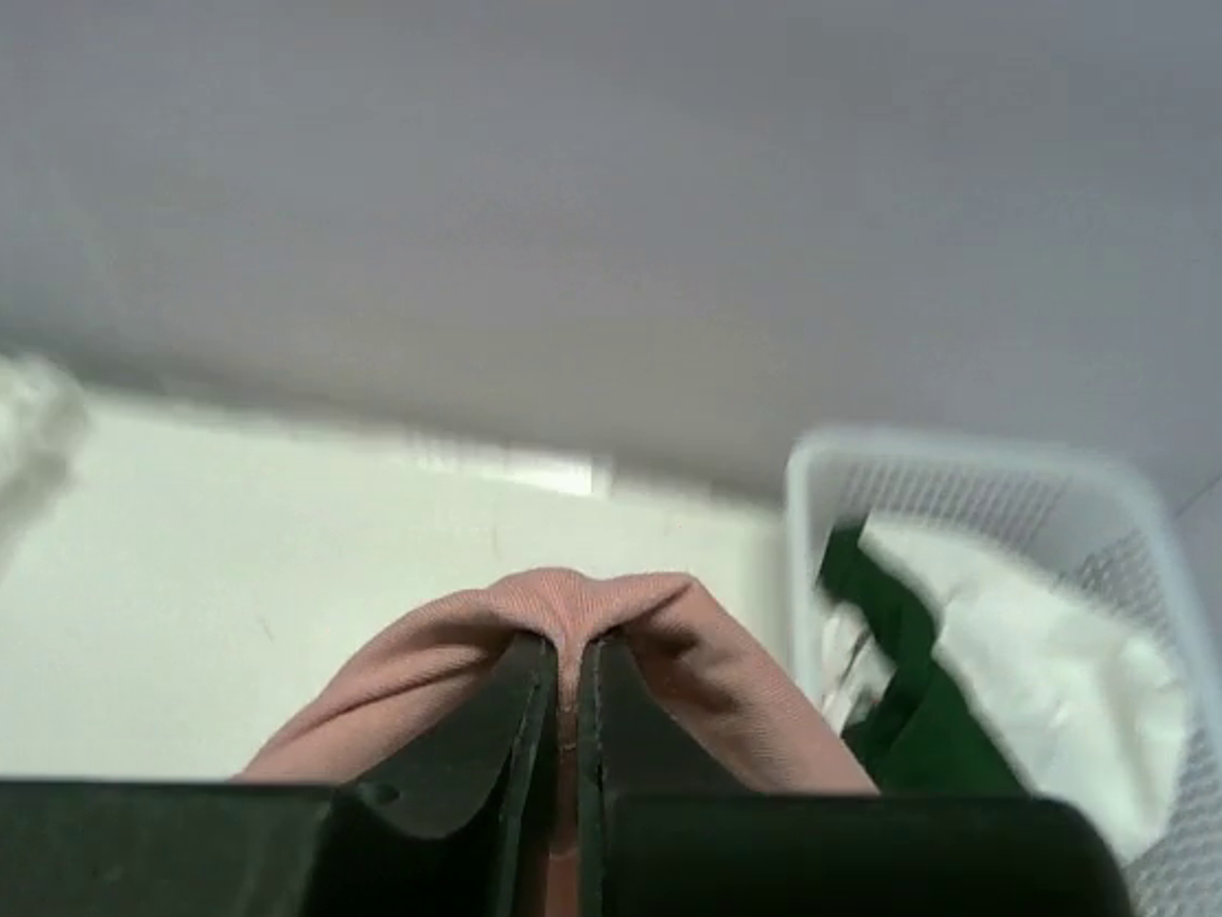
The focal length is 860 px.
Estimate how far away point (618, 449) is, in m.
0.69
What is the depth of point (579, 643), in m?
0.13
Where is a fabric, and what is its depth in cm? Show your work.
Position in the image: (1073, 687)
Opposite edges: (956, 529), (1169, 817)
Size in pixels = √((1169 − 956)² + (817 − 529)²) = 358 px
Physical size ≈ 21.5 cm
Depth = focal length × physical size ÷ size in pixels = 860 × 21.5 ÷ 358 = 51.6 cm
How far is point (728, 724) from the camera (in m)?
0.14
